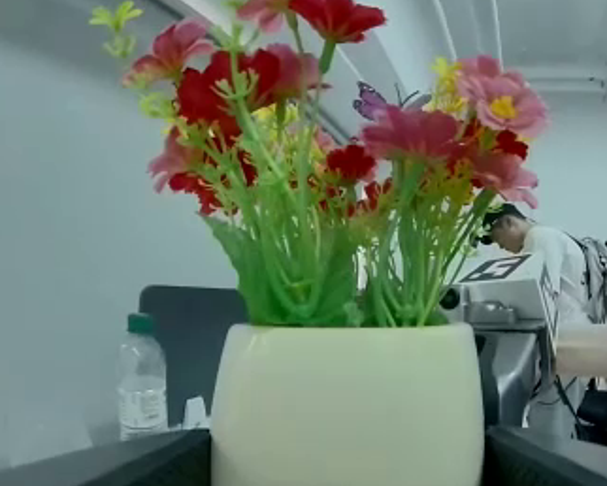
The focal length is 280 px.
Q: which of the surface at x=430, y=404 and the surface at x=398, y=144 does the camera see from farther away
A: The surface at x=398, y=144 lies farther out.
Q: How far does the surface at x=398, y=383 lie from the point of view of this shot?
A: Approximately 5.5 cm.
Q: How long would a straight line from the surface at x=440, y=390 to the surface at x=204, y=259 be?
A: I get 79.0 cm.
Q: In this picture, how far from the camera is the surface at x=196, y=326?
A: Close to 47.2 cm.
Q: From where the camera stands, is the surface at x=204, y=259 or the surface at x=440, y=390 closer?
A: The surface at x=440, y=390, it seems.
Q: For the log: distance between the surface at x=553, y=368 and the surface at x=398, y=144?
A: That's roughly 19.7 cm.
Q: Calculate the distance from the surface at x=430, y=404 to the surface at x=196, y=326.
A: 48.1 cm
